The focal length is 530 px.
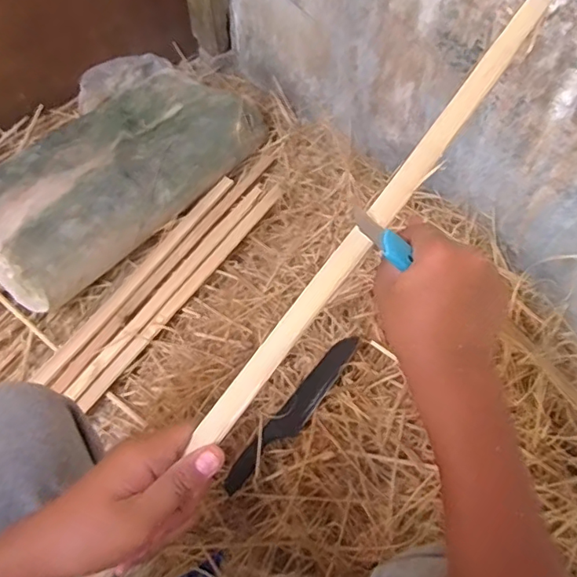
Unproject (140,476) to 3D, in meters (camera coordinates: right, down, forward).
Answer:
(-0.094, 0.120, 0.342)

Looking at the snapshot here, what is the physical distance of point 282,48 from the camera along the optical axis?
3.703 feet

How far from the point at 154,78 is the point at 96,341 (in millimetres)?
640

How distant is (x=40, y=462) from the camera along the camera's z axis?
450 mm

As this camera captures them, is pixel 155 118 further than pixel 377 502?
Yes

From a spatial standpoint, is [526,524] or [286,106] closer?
[526,524]

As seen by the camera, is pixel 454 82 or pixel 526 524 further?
pixel 454 82

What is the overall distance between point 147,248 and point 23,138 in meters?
0.435

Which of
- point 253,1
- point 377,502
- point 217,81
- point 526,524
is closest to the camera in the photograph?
point 526,524

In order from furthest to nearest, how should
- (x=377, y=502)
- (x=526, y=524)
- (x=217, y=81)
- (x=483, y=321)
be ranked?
(x=217, y=81) > (x=377, y=502) > (x=483, y=321) > (x=526, y=524)

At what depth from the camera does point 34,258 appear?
2.990ft

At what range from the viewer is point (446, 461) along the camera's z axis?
0.342 m

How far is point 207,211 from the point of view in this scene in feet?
3.493

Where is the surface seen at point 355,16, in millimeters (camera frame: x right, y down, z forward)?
(112, -453, 871)

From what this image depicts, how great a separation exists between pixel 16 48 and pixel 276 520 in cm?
107.8

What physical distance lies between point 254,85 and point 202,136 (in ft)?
1.160

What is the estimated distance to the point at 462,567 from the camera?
32.1cm

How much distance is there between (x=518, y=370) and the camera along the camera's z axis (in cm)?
77.5

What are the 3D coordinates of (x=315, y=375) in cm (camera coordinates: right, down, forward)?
(4.3, 13.5, 82.1)

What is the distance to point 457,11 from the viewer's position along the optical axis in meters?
0.705

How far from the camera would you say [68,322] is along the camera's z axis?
980 millimetres

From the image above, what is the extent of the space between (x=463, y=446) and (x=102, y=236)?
2.584 feet

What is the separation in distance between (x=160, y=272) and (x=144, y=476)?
0.689 meters
